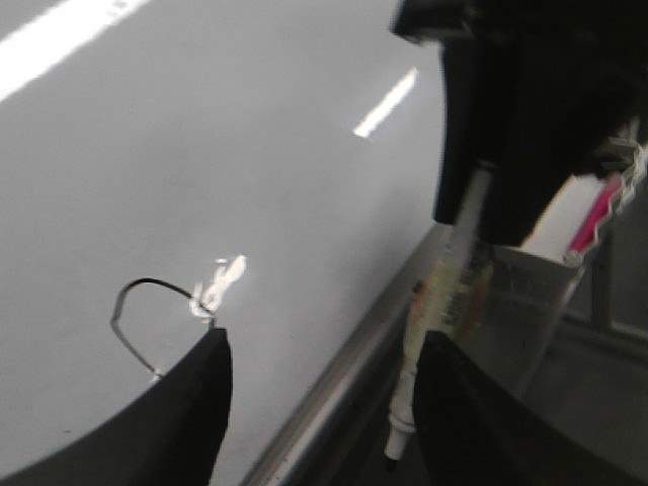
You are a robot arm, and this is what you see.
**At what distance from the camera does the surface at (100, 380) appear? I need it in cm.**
23.5 cm.

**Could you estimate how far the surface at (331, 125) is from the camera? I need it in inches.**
12.5 in.

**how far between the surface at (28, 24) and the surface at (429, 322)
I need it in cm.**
25.2 cm.

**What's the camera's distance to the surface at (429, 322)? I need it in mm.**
196 mm.

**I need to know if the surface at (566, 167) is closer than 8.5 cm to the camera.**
No.

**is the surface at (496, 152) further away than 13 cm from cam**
Yes.

